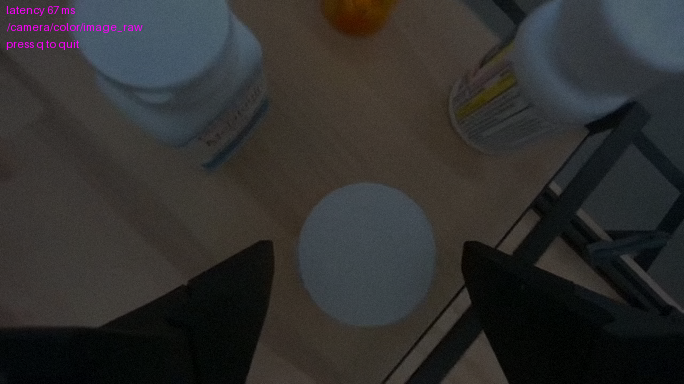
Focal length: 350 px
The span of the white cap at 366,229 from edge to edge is 44 millimetres.
